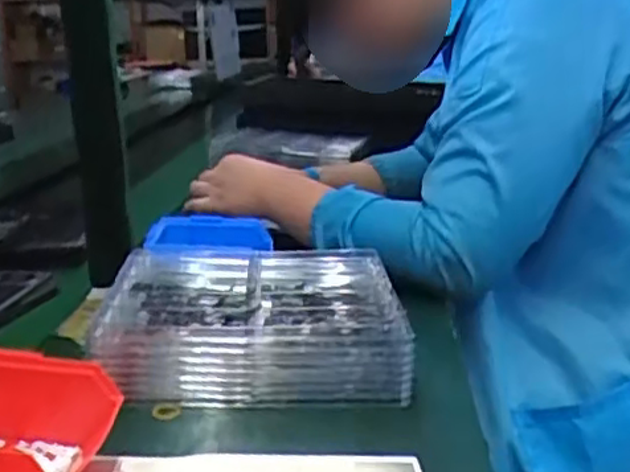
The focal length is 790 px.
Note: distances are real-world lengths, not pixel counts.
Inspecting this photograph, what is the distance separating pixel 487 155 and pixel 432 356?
0.789 feet

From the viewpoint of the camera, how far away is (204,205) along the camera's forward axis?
1129mm

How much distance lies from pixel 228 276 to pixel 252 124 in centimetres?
90.8

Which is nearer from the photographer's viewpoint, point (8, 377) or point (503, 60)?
point (8, 377)

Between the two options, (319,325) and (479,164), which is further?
(479,164)

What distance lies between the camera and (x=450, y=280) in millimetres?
891

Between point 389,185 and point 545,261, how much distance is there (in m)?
0.41

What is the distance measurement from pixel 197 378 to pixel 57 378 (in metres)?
0.12

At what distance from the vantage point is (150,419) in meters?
0.61

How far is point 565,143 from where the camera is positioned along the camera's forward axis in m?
0.95

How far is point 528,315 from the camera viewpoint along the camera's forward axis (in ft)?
3.23

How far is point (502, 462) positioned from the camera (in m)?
0.95

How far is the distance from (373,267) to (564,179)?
0.29m

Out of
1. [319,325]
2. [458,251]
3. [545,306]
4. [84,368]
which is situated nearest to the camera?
[84,368]

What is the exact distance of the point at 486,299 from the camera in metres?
0.95

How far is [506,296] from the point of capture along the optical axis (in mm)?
966

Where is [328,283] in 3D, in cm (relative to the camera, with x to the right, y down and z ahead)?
(1.3, 4.6, 76.8)

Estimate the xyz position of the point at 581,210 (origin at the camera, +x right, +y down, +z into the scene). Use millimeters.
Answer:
(321, -30, 966)

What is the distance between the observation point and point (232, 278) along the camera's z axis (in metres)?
0.77

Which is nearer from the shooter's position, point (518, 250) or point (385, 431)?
point (385, 431)

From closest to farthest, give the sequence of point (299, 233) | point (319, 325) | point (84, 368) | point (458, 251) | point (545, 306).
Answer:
point (84, 368) < point (319, 325) < point (458, 251) < point (545, 306) < point (299, 233)

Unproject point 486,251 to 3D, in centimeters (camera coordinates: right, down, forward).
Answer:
(19.5, 1.8, 90.7)
